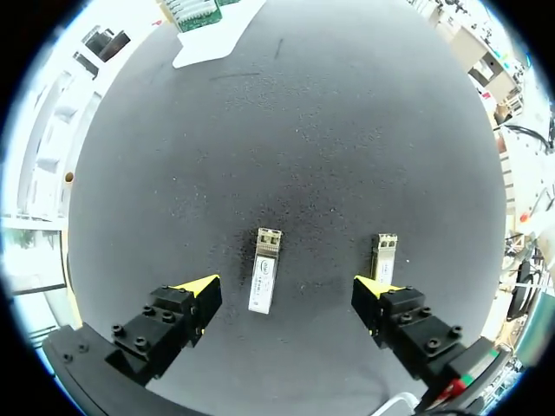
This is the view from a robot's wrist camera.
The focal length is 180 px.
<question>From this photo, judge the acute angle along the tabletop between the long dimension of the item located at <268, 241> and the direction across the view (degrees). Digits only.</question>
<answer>80</answer>
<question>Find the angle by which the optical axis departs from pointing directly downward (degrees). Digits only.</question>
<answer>8</answer>
